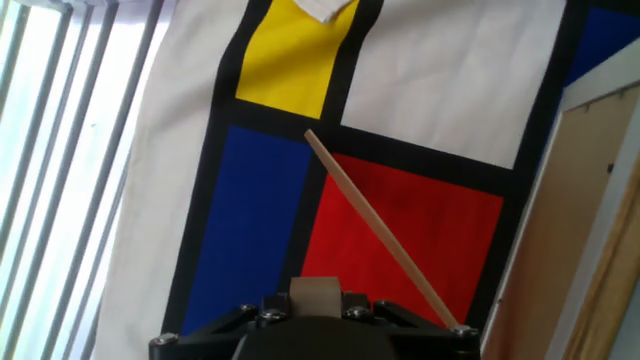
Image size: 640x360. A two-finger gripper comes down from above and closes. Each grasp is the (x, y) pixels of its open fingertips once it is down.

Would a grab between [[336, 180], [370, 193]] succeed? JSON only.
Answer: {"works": false, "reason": "finger_hits_object"}

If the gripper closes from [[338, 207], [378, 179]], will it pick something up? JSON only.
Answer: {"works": true}

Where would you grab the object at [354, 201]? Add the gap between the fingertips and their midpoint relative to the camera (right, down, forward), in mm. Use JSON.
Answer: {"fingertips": [[329, 187], [356, 164]], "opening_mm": 31, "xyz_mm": [17, 0, 384]}

